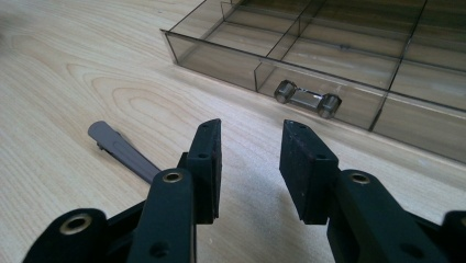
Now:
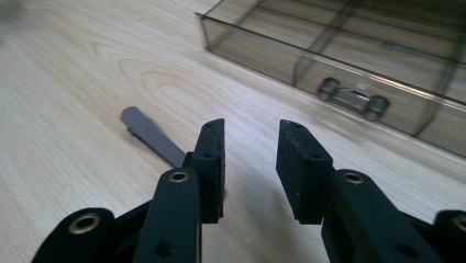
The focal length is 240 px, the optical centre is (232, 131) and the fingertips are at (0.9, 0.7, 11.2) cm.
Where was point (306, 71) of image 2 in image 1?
[268, 77]
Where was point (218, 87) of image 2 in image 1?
[186, 97]
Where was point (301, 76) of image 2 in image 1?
[264, 81]
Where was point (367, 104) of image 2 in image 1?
[320, 102]
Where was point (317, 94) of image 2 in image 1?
[275, 97]
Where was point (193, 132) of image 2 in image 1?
[161, 141]
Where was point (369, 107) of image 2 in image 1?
[323, 105]
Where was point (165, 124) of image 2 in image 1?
[134, 136]
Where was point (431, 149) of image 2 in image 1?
[385, 141]
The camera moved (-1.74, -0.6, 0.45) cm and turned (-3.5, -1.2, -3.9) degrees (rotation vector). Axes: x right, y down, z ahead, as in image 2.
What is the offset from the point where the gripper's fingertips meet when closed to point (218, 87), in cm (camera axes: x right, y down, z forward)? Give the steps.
Match in image 1: (186, 97)
Lens distortion: small
With the camera's turn undone = (186, 97) rotated by (3.5, 1.2, 3.9) degrees = (194, 79)
Parallax in x = 194 - 218 = -24 px
Pixels from centre = 194 - 232 = -38 px
Depth = (focal length * move right - pixels from centre * move ahead) / parallax = (240 * (-1.74) - (-38) * 0.45) / (-24) = (-417.6 - (-17.1)) / (-24) = -400.5 / (-24) = 16.7 cm
Right of the camera = (x - centre x) * depth / focal length = (218 - 232) * 16.7 / 240 = -1.0 cm
Down from the camera = (y - centre y) * depth / focal length = (87 - 131) * 16.7 / 240 = -3.1 cm
Offset = (right, down, depth) - fingertips = (-1.0, -3.1, 16.7) - (0.9, 0.7, 11.2) = (-1.9, -3.8, 5.5) cm
Between the fingers? no
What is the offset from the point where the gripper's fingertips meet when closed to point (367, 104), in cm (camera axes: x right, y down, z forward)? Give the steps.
Match in image 1: (320, 102)
Lens distortion: small
With the camera's turn undone = (320, 102) rotated by (3.5, 1.2, 3.9) degrees = (329, 93)
Parallax in x = 329 - 367 = -38 px
Pixels from centre = 329 - 232 = 97 px
Depth = (focal length * move right - pixels from centre * move ahead) / parallax = (240 * (-1.74) - 97 * 0.45) / (-38) = (-417.6 - 43.65) / (-38) = -461.25 / (-38) = 12.1 cm
Right of the camera = (x - centre x) * depth / focal length = (367 - 232) * 12.1 / 240 = 6.8 cm
Down from the camera = (y - centre y) * depth / focal length = (104 - 131) * 12.1 / 240 = -1.4 cm
Offset = (right, down, depth) - fingertips = (6.8, -1.4, 12.1) - (0.9, 0.7, 11.2) = (5.9, -2.1, 0.9) cm
Between the fingers? no
